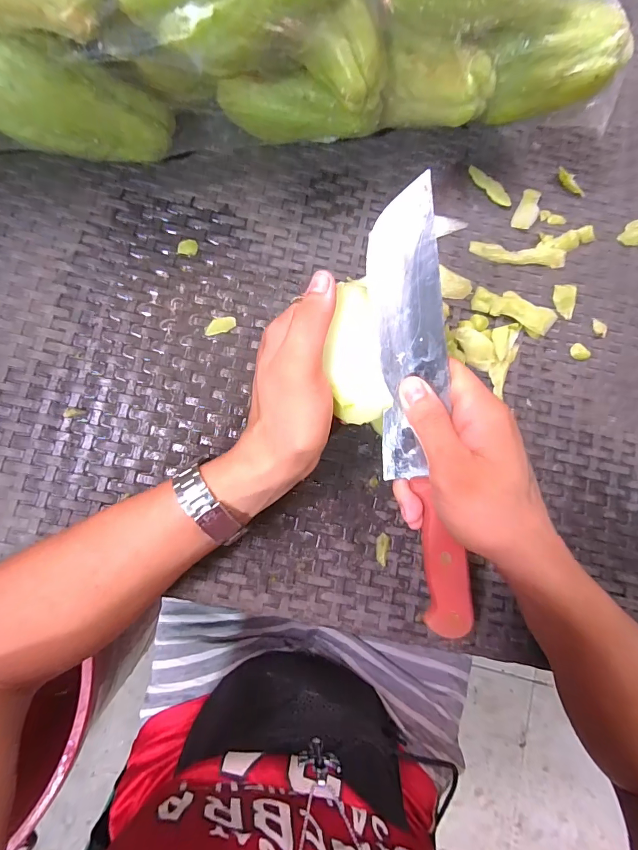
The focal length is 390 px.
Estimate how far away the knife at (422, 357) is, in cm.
25.7
